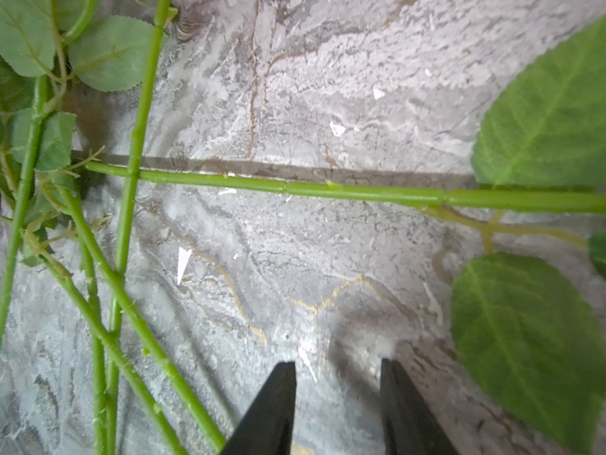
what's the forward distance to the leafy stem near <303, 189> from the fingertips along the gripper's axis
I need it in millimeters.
34 millimeters
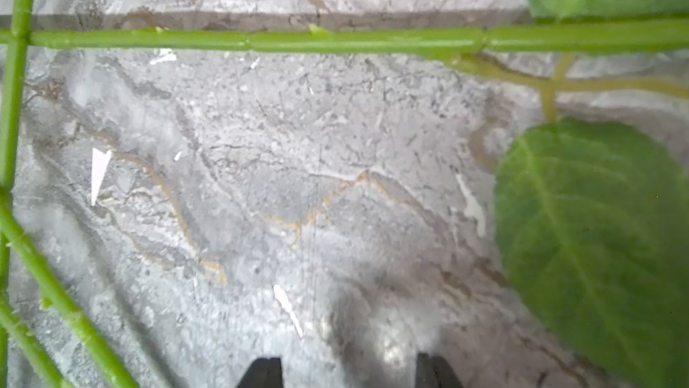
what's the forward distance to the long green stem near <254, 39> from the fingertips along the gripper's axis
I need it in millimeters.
44 millimeters
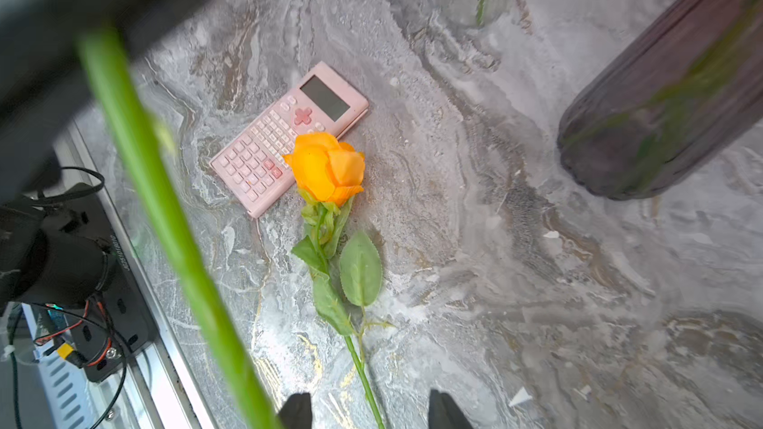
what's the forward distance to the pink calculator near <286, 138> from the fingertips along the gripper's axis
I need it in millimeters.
259 millimeters
